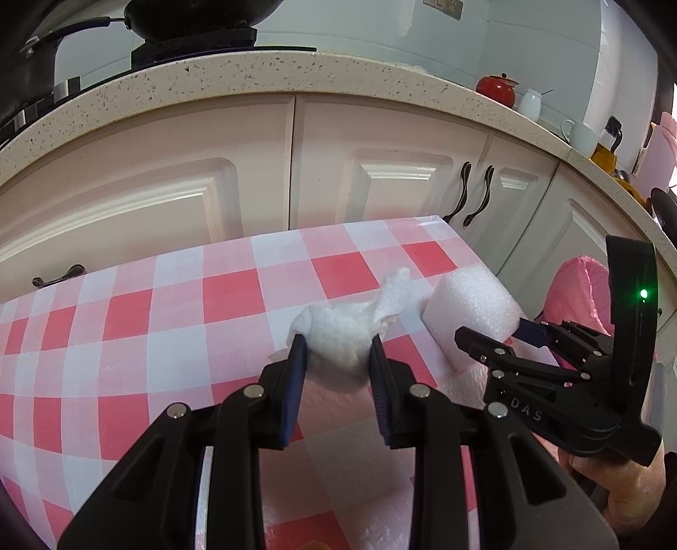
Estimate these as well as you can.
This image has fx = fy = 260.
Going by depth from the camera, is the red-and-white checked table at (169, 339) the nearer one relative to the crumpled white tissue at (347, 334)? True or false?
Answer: false
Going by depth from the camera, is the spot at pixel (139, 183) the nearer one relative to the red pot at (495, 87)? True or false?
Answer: true
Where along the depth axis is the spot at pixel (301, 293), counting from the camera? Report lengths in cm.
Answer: 24.0 cm
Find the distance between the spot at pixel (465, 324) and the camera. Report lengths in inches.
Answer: 7.1 in
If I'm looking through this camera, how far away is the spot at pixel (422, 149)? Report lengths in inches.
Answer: 11.8 in
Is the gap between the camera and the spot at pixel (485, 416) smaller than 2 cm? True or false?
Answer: false
